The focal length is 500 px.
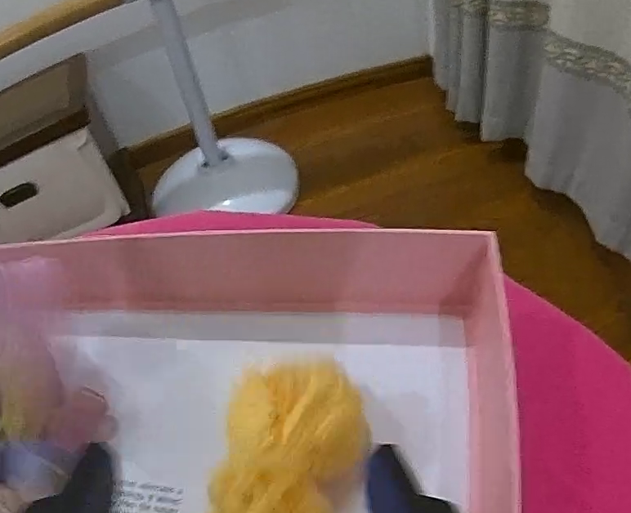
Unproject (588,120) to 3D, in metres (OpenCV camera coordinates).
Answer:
(0.622, -0.322, 0.999)

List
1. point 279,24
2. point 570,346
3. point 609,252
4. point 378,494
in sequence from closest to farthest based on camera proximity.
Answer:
1. point 378,494
2. point 570,346
3. point 609,252
4. point 279,24

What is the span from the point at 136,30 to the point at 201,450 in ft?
4.26

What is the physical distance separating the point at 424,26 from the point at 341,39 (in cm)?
30.8

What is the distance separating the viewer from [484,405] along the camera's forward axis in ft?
0.53

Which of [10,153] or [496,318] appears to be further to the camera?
[10,153]

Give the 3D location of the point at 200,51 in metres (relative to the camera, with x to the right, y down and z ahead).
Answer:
(-0.309, -0.599, 1.351)

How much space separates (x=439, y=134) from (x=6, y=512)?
4.808 ft

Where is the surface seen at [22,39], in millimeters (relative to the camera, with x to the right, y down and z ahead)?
(-554, -456, 817)

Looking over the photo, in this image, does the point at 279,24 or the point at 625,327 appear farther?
the point at 279,24

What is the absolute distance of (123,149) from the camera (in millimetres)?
1370

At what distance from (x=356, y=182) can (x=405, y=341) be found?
3.830 feet

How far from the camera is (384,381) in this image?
194 mm

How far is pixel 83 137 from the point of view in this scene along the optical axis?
1009mm

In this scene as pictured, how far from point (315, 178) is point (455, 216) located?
1.281ft

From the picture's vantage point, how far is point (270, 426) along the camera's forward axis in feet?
0.50

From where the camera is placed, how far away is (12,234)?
1.08 metres

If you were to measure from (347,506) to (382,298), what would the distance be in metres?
0.09

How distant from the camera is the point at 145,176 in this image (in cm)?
146.0

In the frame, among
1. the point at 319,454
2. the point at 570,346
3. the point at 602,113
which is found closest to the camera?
the point at 319,454

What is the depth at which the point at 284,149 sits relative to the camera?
1468mm

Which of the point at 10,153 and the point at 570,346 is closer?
the point at 570,346

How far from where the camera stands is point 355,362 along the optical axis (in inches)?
7.92
